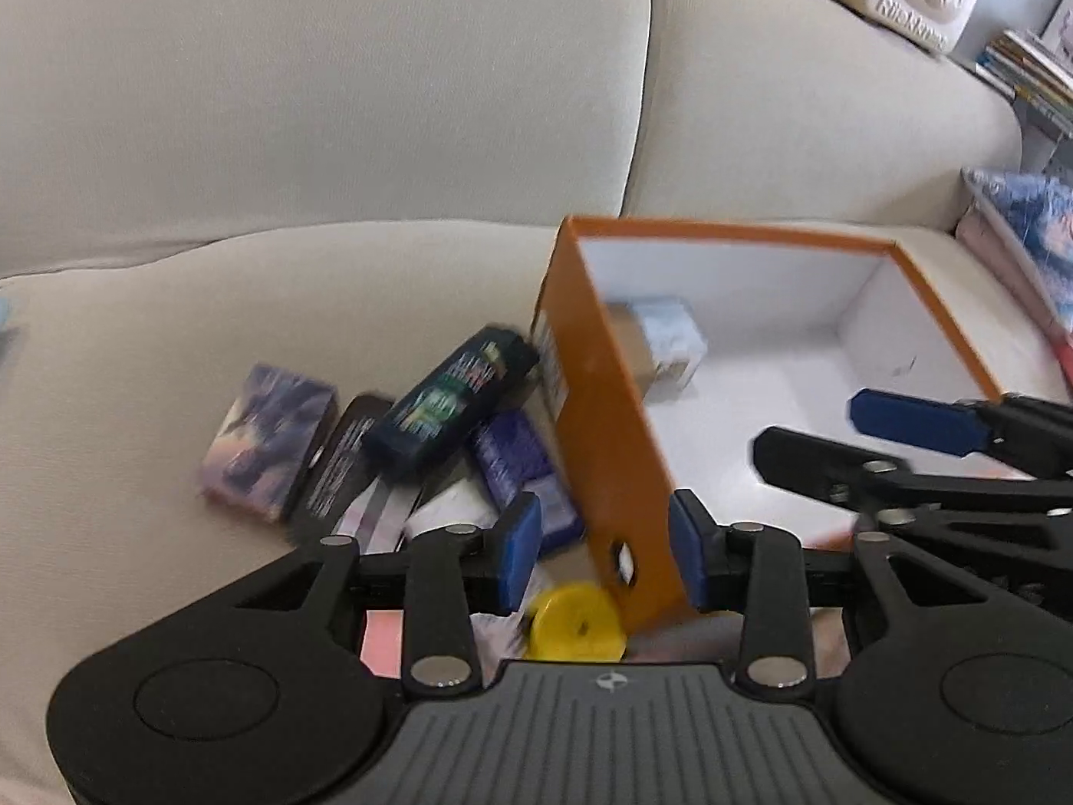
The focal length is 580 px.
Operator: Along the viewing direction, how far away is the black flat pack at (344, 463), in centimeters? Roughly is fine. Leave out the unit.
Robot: 27
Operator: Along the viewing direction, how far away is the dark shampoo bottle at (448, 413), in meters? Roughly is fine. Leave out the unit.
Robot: 0.28
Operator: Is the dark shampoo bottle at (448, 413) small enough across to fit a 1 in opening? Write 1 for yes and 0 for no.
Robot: 0
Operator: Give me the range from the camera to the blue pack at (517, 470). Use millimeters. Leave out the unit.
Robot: 306
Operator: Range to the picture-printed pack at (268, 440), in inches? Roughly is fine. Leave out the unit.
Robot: 10
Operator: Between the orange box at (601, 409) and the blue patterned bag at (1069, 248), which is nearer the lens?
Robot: orange box
